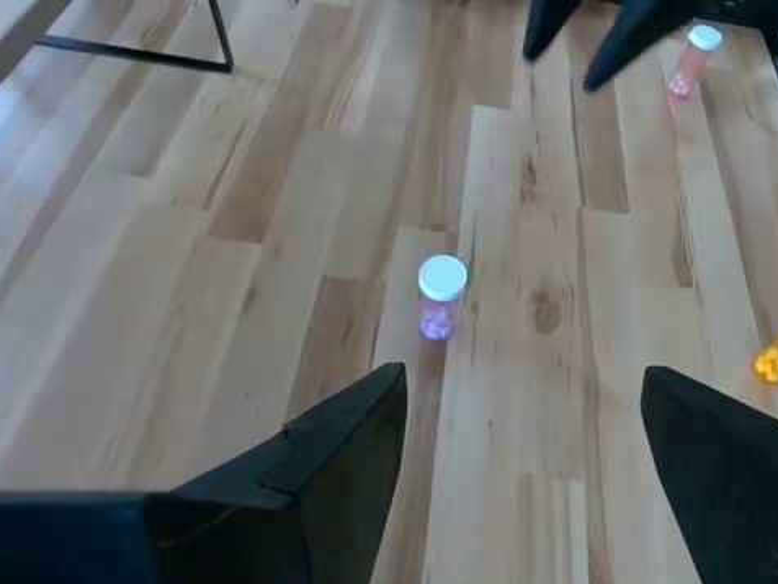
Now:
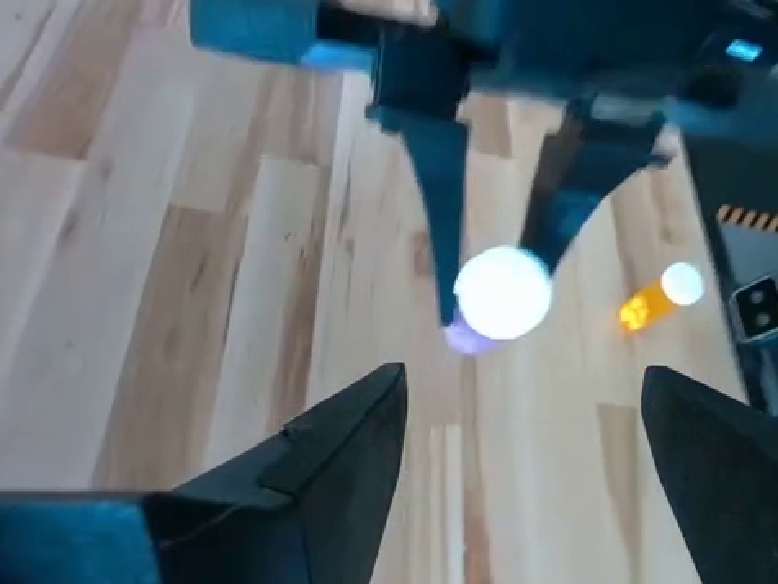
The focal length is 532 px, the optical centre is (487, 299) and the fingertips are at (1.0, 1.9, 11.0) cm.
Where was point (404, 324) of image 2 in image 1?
[526, 381]
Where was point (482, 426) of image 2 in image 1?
[607, 482]
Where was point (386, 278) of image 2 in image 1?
[508, 337]
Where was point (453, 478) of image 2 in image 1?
[578, 537]
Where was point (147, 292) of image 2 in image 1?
[305, 350]
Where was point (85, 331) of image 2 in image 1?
[259, 383]
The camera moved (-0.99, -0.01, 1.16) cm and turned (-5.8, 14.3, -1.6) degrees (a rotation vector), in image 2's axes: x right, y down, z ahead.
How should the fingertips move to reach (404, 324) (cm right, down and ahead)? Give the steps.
Same point in image 1: (526, 381)
Lens distortion: small
Without the rotation = (526, 381) rotated by (5.8, -14.3, 1.6) degrees = (391, 326)
Parallax in x = 391 - 404 = -13 px
Pixels from centre = 391 - 487 = -96 px
Depth = (focal length × move right - pixels from centre × move ahead) / parallax = (532 × (-0.99) - (-96) × 1.16) / (-13) = (-526.68 - (-111.36)) / (-13) = -415.32 / (-13) = 31.9 cm
Right of the camera = (x - centre x) × depth / focal length = (404 - 487) × 31.9 / 532 = -5.0 cm
Down from the camera = (y - centre y) × depth / focal length = (324 - 299) × 31.9 / 532 = 1.5 cm
Offset = (right, down, depth) - fingertips = (-5.0, 1.5, 31.9) - (1.0, 1.9, 11.0) = (-6.0, -0.4, 20.9) cm
If I closed now, would that point be between the fingertips? no
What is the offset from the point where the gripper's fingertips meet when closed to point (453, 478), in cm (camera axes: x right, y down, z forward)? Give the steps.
Same point in image 1: (578, 537)
Lens distortion: small
Without the rotation = (578, 537) rotated by (5.8, -14.3, 1.6) degrees = (438, 473)
Parallax in x = 438 - 453 = -15 px
Pixels from centre = 438 - 487 = -49 px
Depth = (focal length × move right - pixels from centre × move ahead) / parallax = (532 × (-0.99) - (-49) × 1.16) / (-15) = (-526.68 - (-56.84)) / (-15) = -469.84 / (-15) = 31.3 cm
Right of the camera = (x - centre x) × depth / focal length = (453 - 487) × 31.3 / 532 = -2.0 cm
Down from the camera = (y - centre y) × depth / focal length = (478 - 299) × 31.3 / 532 = 10.5 cm
Offset = (right, down, depth) - fingertips = (-2.0, 10.5, 31.3) - (1.0, 1.9, 11.0) = (-3.0, 8.6, 20.3) cm
If I closed now, would that point be between the fingertips? no
